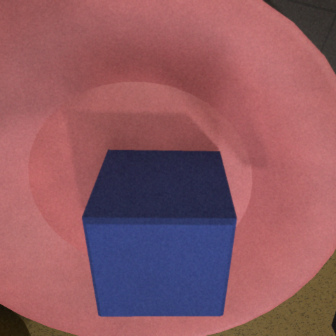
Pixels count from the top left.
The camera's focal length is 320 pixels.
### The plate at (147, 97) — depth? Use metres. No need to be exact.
0.12 metres

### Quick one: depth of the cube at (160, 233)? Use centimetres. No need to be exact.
10 centimetres

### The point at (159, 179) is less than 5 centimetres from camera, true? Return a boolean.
false

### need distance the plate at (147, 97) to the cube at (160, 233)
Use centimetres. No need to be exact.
5 centimetres

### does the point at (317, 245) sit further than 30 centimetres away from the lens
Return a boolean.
false

